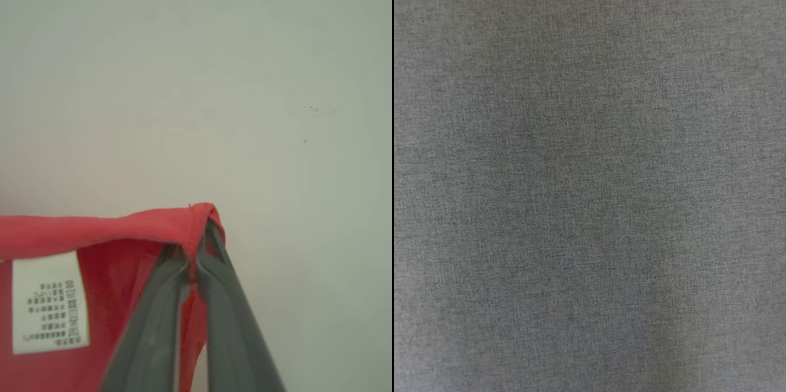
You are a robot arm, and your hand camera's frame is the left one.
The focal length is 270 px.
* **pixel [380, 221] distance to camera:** 27.0 cm.
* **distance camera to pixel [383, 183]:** 26.3 cm.
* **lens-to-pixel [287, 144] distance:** 27.7 cm.
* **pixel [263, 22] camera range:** 25.9 cm.
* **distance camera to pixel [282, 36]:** 25.8 cm.
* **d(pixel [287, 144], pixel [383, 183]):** 10.4 cm.
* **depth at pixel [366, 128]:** 25.9 cm.
